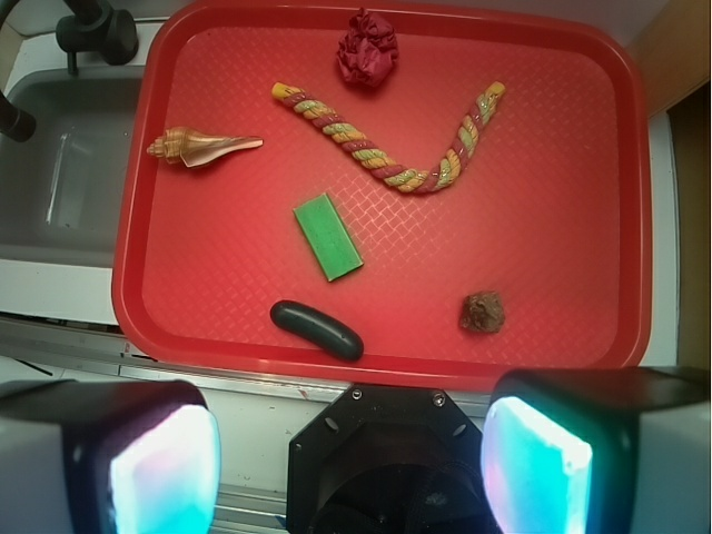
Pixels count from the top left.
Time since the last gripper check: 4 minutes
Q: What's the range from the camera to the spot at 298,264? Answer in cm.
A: 29.2
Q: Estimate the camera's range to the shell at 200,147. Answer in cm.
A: 28.3
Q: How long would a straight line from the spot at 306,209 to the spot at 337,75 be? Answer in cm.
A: 12.3
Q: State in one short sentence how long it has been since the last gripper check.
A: It has been 4 minutes since the last gripper check.
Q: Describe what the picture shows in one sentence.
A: A red tray beside a grey sink holds several small items, including a green block, a twisted multicoloured piece and a dark elongated object, with a robot gripper at the bottom of the view.
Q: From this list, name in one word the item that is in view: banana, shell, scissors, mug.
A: Shell
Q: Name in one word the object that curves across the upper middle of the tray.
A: Rope
